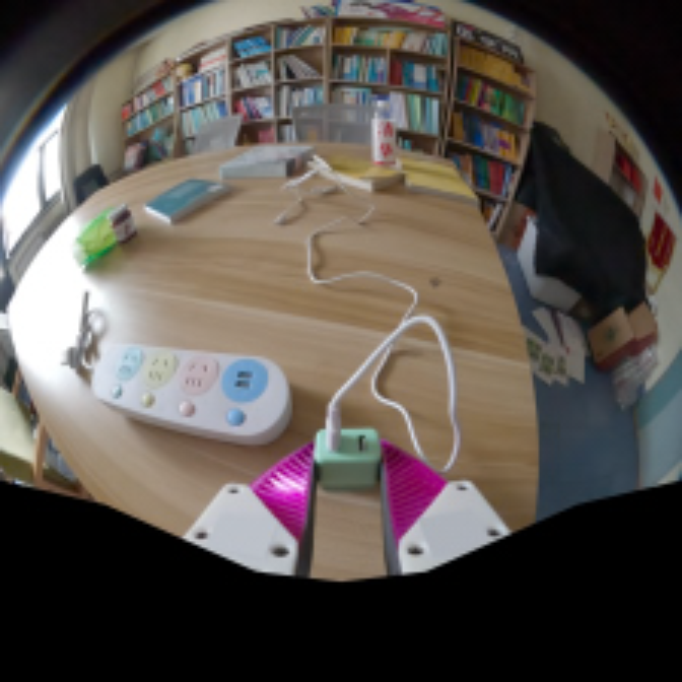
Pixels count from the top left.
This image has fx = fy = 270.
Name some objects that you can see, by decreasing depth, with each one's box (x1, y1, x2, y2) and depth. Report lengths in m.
1. gray chair: [192, 116, 241, 155], 1.495 m
2. gray chair: [292, 104, 374, 146], 1.097 m
3. yellow book: [399, 158, 478, 207], 0.557 m
4. yellow book: [308, 155, 405, 192], 0.505 m
5. blue book: [146, 180, 228, 222], 0.488 m
6. white bottle: [371, 100, 396, 164], 0.475 m
7. white charging cable: [274, 155, 374, 225], 0.442 m
8. white power strip: [91, 344, 292, 445], 0.195 m

